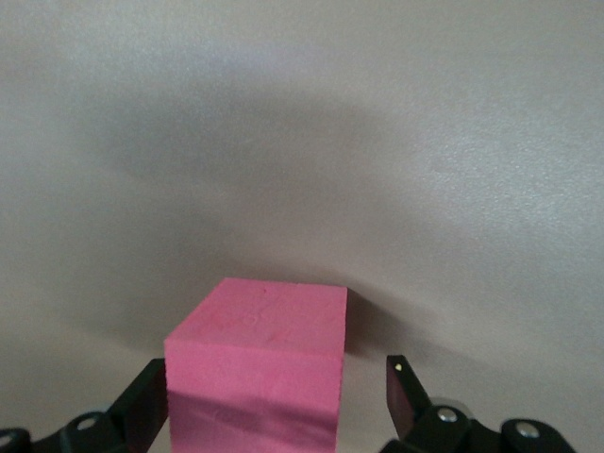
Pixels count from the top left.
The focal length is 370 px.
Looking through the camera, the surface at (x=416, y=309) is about 163 mm away.
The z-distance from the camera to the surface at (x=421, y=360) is 167 mm.
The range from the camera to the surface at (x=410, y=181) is 152 mm.
